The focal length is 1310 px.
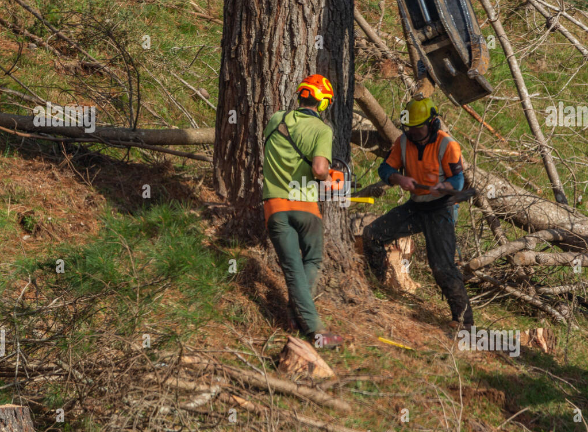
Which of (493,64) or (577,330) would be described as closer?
(577,330)

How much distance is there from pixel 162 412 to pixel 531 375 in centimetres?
378

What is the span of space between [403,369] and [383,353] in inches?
14.7

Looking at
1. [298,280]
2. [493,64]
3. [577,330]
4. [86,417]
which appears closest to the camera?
[86,417]

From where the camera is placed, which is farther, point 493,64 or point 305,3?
point 493,64

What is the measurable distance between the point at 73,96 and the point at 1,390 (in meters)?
7.48

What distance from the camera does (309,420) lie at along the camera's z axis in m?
8.45

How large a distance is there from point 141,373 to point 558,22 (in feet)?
28.8

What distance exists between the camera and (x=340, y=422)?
8.69 meters

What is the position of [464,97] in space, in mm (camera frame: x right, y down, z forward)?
(1494, -1034, 11468)

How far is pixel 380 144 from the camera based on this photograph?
52.6 ft

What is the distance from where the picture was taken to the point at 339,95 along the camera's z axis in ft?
38.3

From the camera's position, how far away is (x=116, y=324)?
934 centimetres

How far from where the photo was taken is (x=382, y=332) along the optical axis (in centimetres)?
1099

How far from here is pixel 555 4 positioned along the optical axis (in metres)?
19.9

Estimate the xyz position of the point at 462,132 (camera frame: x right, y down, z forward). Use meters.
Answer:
(2.37, -1.17, 18.44)

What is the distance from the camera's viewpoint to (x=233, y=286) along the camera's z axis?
1092cm

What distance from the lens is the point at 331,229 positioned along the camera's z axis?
11.9 meters

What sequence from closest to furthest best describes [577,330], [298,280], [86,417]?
[86,417]
[298,280]
[577,330]

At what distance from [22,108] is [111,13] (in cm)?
354

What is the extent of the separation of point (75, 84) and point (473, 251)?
5.14 metres

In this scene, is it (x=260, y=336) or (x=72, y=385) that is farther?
(x=260, y=336)

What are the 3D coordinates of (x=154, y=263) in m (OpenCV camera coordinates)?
(-1.16, 0.40, 10.95)
